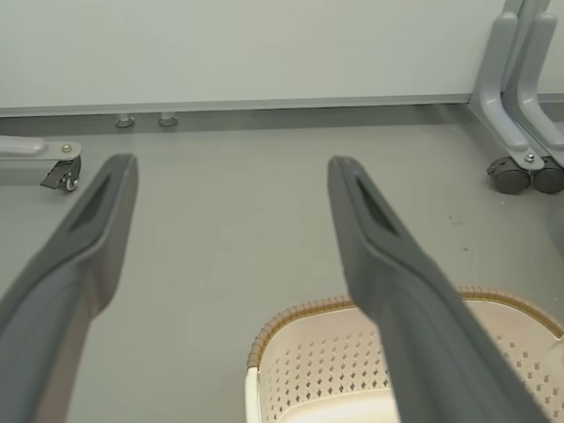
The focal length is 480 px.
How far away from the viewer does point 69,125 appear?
0.968 meters

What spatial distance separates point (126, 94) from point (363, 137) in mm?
476

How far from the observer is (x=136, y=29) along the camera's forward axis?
2.571 feet

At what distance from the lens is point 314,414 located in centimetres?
57.1

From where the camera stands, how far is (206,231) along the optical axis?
0.775 m

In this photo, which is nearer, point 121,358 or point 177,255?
point 121,358

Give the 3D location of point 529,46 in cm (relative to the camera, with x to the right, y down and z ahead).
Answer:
(44.2, -29.9, 89.4)

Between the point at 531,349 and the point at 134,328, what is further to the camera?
the point at 134,328

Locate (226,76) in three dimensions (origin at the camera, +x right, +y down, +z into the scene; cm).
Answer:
(-10.2, -25.1, 86.7)

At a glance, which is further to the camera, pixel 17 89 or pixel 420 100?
pixel 420 100

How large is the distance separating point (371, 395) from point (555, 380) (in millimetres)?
192

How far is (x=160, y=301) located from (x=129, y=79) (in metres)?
0.425

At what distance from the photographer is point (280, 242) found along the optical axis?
76.7cm

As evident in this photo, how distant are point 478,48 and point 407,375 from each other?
0.948 meters

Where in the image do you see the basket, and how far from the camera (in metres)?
(316,365), 0.558 metres

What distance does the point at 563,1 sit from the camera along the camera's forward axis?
0.857 metres

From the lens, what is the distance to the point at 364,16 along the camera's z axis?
0.826m

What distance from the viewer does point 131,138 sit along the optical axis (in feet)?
3.089
